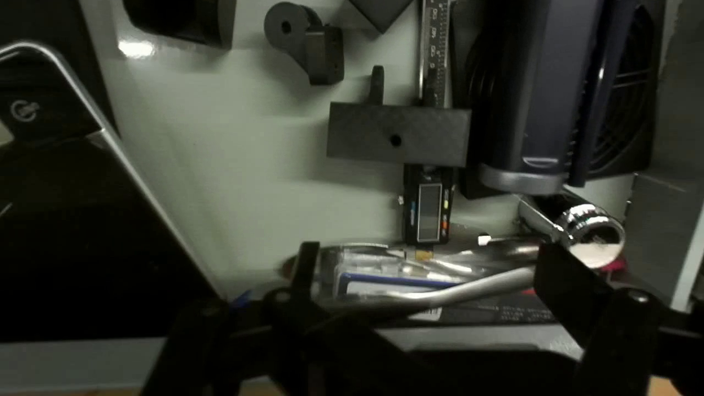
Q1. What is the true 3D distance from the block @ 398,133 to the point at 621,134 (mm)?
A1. 152

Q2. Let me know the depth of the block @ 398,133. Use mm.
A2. 220

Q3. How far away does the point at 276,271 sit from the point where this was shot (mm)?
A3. 297

